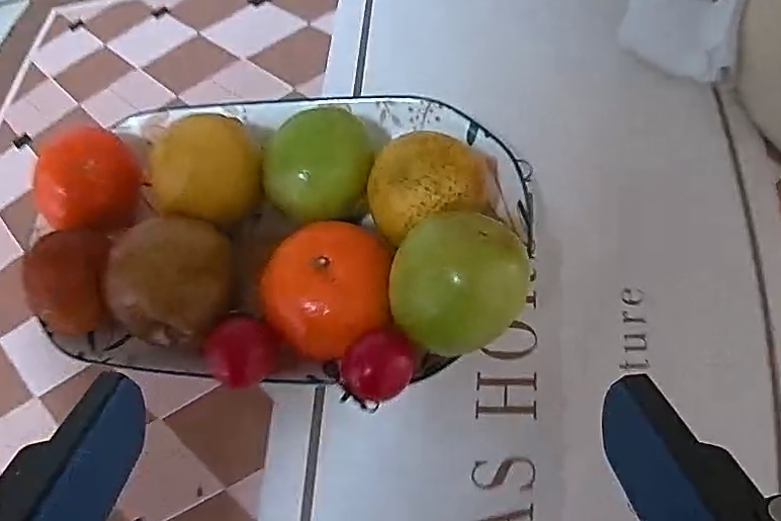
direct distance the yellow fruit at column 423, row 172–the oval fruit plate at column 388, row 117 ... 3 inches
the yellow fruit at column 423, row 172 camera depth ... 10 inches
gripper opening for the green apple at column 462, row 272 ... 2 inches
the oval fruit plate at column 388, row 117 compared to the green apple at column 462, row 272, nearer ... the green apple
